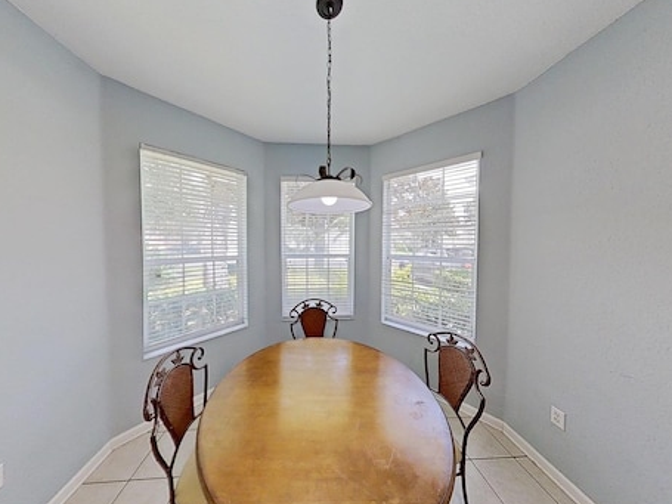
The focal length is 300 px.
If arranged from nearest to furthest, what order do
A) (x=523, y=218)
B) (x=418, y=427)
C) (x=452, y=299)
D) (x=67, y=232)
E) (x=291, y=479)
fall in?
1. (x=291, y=479)
2. (x=418, y=427)
3. (x=67, y=232)
4. (x=523, y=218)
5. (x=452, y=299)

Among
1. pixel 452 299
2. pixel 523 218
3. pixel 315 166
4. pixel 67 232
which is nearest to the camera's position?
pixel 67 232

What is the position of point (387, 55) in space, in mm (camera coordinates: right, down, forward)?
(296, -1183, 1838)

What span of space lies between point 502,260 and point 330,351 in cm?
154

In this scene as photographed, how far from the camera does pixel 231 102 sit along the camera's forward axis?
2.37 metres

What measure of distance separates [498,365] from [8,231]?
3249 millimetres

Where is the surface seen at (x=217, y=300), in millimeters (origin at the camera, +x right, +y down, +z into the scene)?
(-1173, 471, 2903)

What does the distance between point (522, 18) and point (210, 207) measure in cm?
254

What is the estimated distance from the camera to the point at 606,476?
5.68ft

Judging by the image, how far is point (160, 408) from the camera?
3.94 ft

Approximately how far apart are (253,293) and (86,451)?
68.8 inches

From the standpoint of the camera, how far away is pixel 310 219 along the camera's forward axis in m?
3.42

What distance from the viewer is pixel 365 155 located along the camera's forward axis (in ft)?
11.4

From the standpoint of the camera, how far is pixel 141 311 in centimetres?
224

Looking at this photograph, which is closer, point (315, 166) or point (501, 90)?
point (501, 90)

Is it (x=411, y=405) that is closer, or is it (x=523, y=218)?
(x=411, y=405)

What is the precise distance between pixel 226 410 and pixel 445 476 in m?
0.89

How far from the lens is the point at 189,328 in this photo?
2646 millimetres

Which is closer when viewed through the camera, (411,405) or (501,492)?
(411,405)

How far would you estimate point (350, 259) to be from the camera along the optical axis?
352cm

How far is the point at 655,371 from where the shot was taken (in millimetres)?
1521

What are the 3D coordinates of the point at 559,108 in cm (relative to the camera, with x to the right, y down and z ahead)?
(139, -91, 202)

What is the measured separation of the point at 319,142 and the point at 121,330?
2532 millimetres
